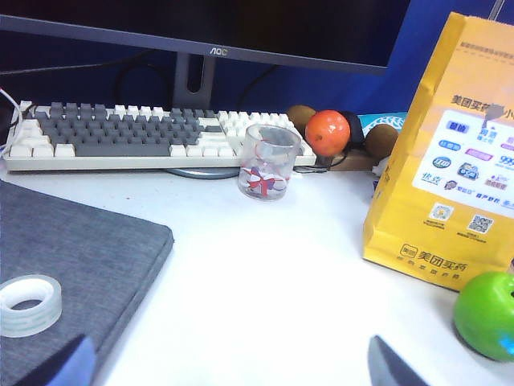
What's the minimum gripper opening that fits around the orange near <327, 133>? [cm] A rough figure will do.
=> Approximately 7 cm.
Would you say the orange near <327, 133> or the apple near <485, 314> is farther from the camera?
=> The farther one is the orange.
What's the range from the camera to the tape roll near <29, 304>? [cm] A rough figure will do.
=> It's 28 cm away.
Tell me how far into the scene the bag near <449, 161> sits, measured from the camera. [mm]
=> I'd say 367 mm.
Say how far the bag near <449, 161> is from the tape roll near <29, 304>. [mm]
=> My estimate is 391 mm.
